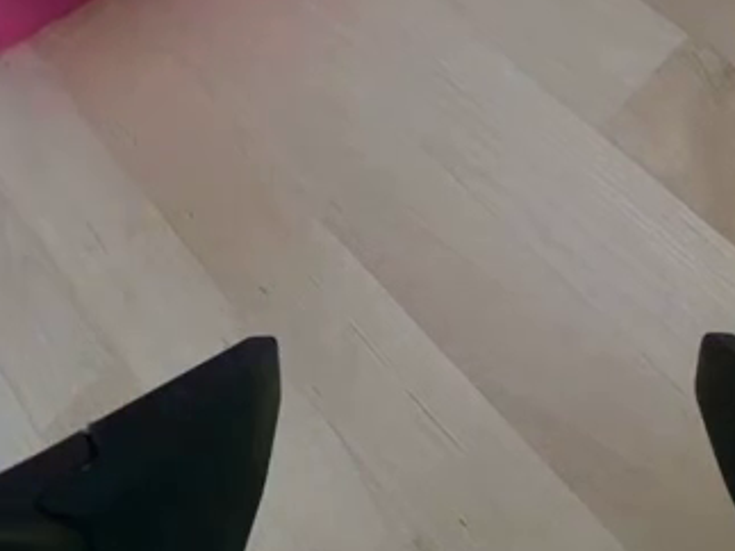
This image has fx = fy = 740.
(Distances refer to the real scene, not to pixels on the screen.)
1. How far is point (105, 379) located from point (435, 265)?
5.5 inches
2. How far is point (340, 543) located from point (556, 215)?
5.2 inches
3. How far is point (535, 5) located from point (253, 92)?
4.7 inches
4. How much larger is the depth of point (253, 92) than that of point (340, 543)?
2.1 inches
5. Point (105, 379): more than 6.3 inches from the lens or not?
yes
